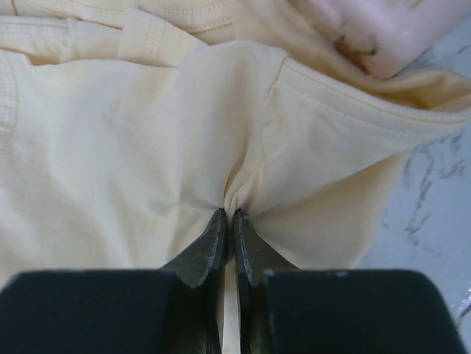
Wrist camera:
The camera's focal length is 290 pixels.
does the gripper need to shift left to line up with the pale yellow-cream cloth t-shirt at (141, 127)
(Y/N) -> Y
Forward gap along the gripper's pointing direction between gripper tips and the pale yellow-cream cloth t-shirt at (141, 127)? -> 35mm
